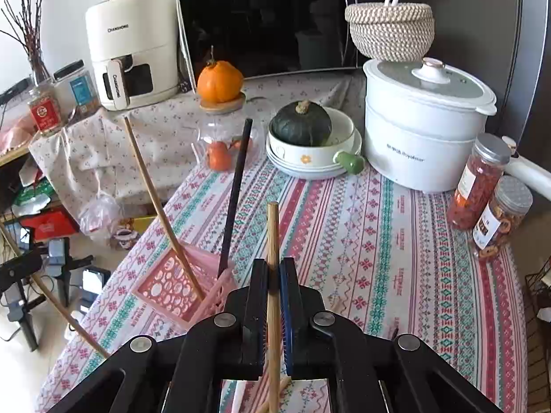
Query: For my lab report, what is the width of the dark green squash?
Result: 9.8 centimetres
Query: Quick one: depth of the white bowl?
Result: 40.9 centimetres
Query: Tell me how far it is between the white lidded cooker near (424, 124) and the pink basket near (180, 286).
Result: 37.6 centimetres
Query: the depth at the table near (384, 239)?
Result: 36.3 centimetres
